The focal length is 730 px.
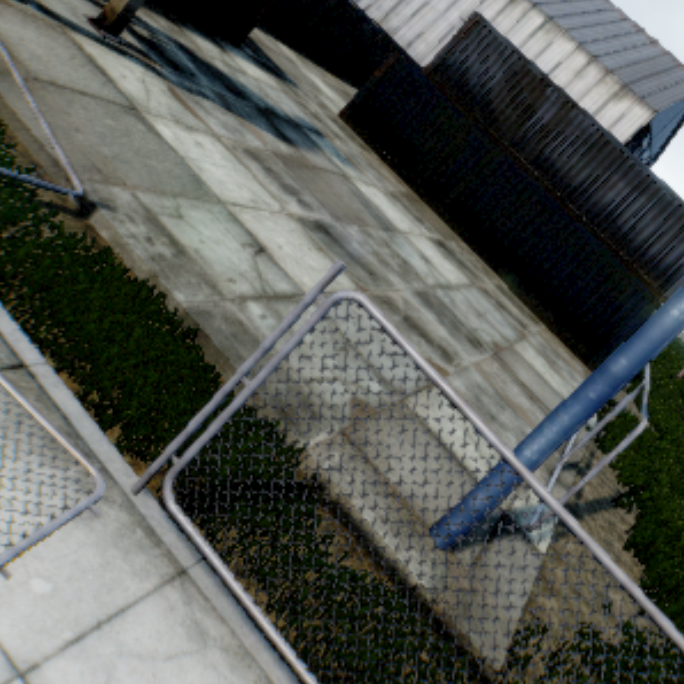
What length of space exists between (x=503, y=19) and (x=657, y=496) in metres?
42.4

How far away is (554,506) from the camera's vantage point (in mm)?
4263

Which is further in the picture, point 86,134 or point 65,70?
point 65,70

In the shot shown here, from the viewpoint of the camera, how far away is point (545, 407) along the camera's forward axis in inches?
594

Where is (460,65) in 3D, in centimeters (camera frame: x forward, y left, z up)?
(2577, -441, 1024)

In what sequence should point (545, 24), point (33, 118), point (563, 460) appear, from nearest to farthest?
point (33, 118), point (563, 460), point (545, 24)

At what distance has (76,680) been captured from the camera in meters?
4.23

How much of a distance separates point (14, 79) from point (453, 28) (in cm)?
4600

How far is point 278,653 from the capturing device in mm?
5565

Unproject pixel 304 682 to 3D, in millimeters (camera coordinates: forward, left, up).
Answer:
(5516, 212, -2348)

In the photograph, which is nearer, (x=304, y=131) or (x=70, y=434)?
(x=70, y=434)

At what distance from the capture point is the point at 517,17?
159 feet

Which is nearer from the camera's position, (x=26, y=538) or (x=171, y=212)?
(x=26, y=538)

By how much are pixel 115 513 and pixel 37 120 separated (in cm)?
546

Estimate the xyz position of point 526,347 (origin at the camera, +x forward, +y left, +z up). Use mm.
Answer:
(18295, -4770, -87)

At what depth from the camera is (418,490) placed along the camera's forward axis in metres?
8.43

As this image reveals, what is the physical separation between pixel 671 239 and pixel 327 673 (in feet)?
71.9

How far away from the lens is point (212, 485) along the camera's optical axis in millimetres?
6168

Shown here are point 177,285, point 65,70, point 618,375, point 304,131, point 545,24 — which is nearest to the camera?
point 618,375

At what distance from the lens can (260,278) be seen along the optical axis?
979 cm

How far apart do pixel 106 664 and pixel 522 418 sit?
32.9ft

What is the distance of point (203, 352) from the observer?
7398 millimetres

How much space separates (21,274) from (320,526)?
342 centimetres
